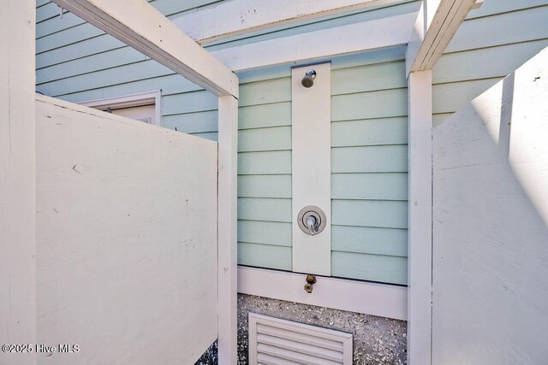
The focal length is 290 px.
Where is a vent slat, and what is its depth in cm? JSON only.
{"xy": [300, 337], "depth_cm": 176.3}
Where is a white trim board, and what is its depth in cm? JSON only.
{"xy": [319, 44], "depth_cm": 160.6}
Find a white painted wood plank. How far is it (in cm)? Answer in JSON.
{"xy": [312, 166], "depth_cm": 173.5}
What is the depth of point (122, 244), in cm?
113.6
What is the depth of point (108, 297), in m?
1.095
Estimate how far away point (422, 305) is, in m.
1.431
